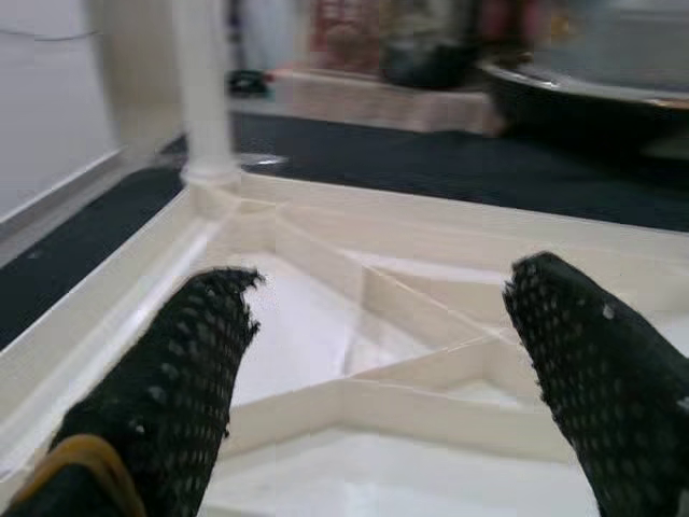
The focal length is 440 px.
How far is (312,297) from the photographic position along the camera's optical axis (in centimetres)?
27.1

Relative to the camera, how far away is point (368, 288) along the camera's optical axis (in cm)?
26.7

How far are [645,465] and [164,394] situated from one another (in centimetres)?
6.9

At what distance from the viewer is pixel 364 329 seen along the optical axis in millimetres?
254

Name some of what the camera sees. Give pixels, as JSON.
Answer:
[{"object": "tabletop", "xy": [322, 322]}]

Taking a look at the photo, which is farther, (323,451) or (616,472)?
(323,451)

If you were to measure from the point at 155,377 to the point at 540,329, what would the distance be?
0.232 ft

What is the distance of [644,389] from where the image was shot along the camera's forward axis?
62mm

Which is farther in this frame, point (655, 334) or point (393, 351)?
point (393, 351)

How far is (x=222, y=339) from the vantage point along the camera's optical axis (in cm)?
8.0

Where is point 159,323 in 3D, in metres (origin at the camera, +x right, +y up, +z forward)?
(-0.031, -0.012, 0.073)

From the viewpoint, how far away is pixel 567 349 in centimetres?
7.8

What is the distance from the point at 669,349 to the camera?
0.065 metres

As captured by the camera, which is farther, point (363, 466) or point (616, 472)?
point (363, 466)

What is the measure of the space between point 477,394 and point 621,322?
16.3 cm

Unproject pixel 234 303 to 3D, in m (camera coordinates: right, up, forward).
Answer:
(-0.023, -0.010, 0.088)

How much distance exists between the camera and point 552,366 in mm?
83

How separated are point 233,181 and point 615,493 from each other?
1.056 ft
